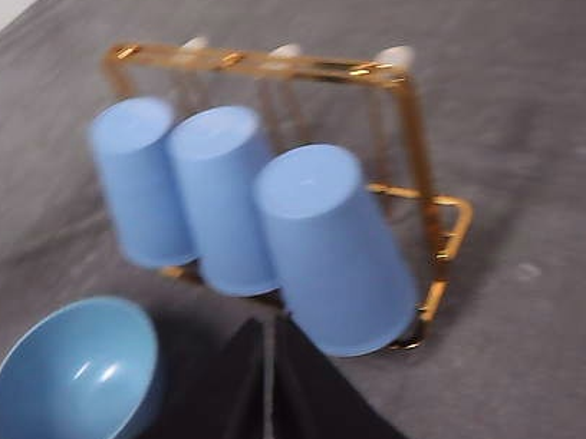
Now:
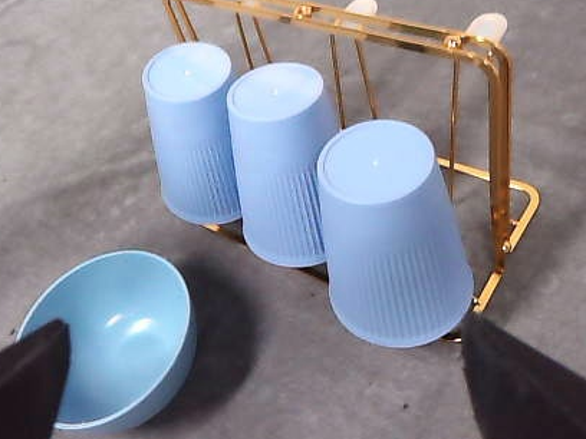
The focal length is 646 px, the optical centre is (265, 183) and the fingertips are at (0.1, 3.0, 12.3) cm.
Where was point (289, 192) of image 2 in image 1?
[238, 224]
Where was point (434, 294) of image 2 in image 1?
[378, 298]
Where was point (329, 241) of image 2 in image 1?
[278, 262]
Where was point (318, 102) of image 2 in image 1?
[255, 137]
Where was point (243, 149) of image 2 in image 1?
[190, 188]
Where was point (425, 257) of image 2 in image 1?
[364, 263]
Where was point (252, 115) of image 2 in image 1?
[194, 154]
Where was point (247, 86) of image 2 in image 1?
[188, 130]
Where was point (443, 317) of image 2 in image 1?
[389, 320]
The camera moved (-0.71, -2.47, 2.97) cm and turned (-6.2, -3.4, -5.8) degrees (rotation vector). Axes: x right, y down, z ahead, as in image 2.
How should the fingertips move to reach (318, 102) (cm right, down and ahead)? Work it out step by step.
In image 1: (255, 137)
Lens distortion: small
With the camera's turn undone = (255, 137) rotated by (6.2, 3.4, 5.8) degrees = (302, 67)
Shift in y = 67 − 102 = -35 px
Pixels from centre = 67 − 183 = -116 px
Depth = (focal length × move down − pixels from centre × move ahead) ÷ shift = (646 × (-2.47) − (-116) × 2.97) ÷ (-35) = (-1595.62 − (-344.52)) ÷ (-35) = -1251.1 ÷ (-35) = 35.7 cm
Right of the camera = (x − centre x) × depth ÷ focal length = (318 − 265) × 35.7 ÷ 646 = 2.9 cm
Down from the camera = (y − centre y) × depth ÷ focal length = (102 − 183) × 35.7 ÷ 646 = -4.5 cm
From the fingertips = (right, down, depth) − fingertips = (2.9, -4.5, 35.7) − (0.1, 3.0, 12.3) = (2.8, -7.5, 23.4) cm
Would the fingertips close on that exact spot? no
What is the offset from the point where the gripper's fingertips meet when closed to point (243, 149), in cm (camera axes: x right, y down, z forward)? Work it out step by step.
In image 1: (190, 188)
Lens distortion: small
With the camera's turn undone = (190, 188) rotated by (6.2, 3.4, 5.8) degrees = (232, 112)
Shift in y = 112 − 149 = -37 px
Pixels from centre = 112 − 183 = -71 px
Depth = (focal length × move down − pixels from centre × move ahead) ÷ shift = (646 × (-2.47) − (-71) × 2.97) ÷ (-37) = (-1595.62 − (-210.87)) ÷ (-37) = -1384.75 ÷ (-37) = 37.4 cm
Right of the camera = (x − centre x) × depth ÷ focal length = (243 − 265) × 37.4 ÷ 646 = -1.3 cm
Down from the camera = (y − centre y) × depth ÷ focal length = (149 − 183) × 37.4 ÷ 646 = -2.0 cm
From the fingertips = (right, down, depth) − fingertips = (-1.3, -2.0, 37.4) − (0.1, 3.0, 12.3) = (-1.4, -5.0, 25.1) cm
Would the fingertips close on that exact spot? no
